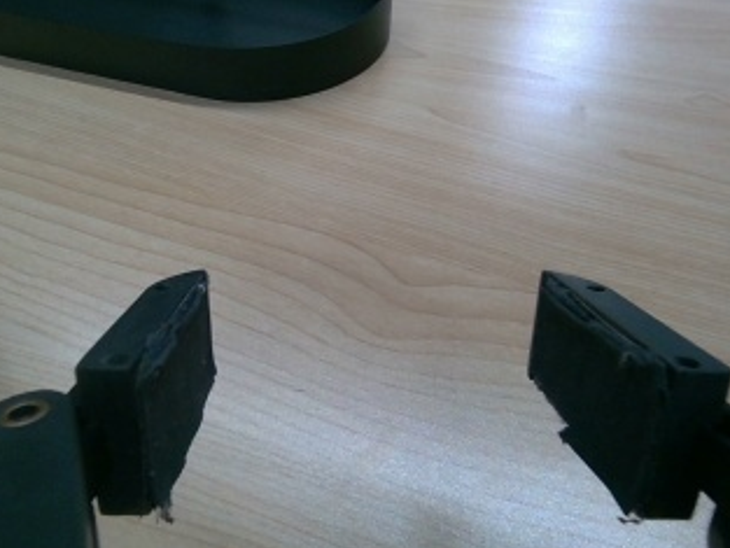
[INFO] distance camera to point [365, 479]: 14.8 centimetres
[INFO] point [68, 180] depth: 22.2 centimetres
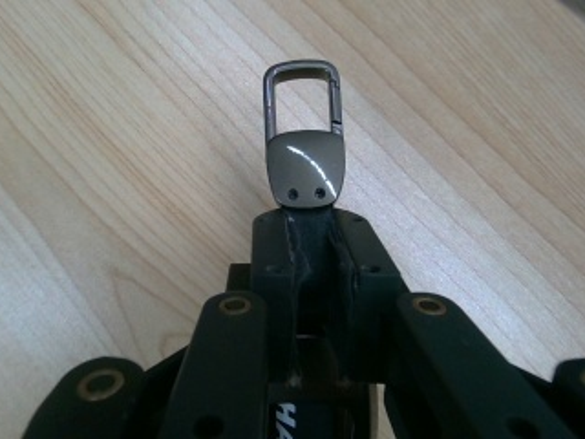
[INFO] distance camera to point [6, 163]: 13.9 centimetres
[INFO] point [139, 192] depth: 14.0 centimetres
